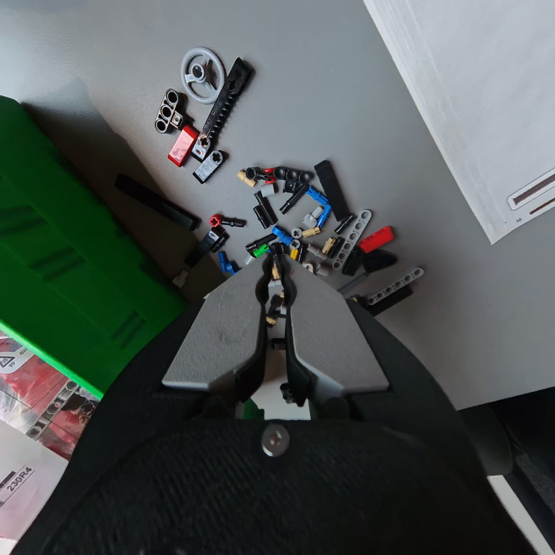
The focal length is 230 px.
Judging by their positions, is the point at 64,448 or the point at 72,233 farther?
the point at 64,448

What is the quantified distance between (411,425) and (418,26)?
17.5 centimetres

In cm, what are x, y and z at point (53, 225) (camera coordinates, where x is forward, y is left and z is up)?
(11.8, 11.4, 2.6)

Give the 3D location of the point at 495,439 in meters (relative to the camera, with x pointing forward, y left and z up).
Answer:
(0.304, -0.285, -0.211)

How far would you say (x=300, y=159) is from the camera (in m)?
0.15

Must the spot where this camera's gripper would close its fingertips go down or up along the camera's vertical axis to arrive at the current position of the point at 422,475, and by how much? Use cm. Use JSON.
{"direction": "down", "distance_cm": 5.3}

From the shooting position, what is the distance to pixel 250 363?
70mm

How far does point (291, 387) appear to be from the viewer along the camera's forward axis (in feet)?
0.26

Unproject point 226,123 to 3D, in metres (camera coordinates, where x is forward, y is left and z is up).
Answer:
(0.138, 0.030, 0.091)

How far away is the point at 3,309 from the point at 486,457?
20.49 inches

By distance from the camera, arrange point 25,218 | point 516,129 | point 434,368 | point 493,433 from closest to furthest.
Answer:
point 25,218
point 516,129
point 434,368
point 493,433

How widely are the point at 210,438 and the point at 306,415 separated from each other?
26.3 centimetres

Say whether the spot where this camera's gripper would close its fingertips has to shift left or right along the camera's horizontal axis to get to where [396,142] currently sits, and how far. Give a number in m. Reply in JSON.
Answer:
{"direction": "right", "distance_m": 0.072}

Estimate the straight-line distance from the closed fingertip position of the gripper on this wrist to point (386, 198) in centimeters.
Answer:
8.3

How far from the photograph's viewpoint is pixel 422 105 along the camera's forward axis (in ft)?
0.43

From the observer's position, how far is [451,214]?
0.521ft

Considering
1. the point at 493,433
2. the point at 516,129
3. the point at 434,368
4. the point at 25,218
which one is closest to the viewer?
the point at 25,218

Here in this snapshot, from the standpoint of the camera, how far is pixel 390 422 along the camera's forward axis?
0.186 feet

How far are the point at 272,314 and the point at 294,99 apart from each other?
5.89 inches

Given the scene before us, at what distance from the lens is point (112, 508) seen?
1.61 inches

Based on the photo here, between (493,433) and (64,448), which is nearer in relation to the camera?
(64,448)

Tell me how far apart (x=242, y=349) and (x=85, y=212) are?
0.14 metres

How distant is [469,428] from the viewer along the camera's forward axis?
296 millimetres

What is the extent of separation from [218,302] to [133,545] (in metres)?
0.07

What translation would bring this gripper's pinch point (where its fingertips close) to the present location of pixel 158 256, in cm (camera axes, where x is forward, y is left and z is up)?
(2.8, 9.2, 0.1)

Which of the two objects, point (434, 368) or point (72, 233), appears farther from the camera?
point (434, 368)

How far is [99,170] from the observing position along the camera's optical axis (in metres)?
0.15
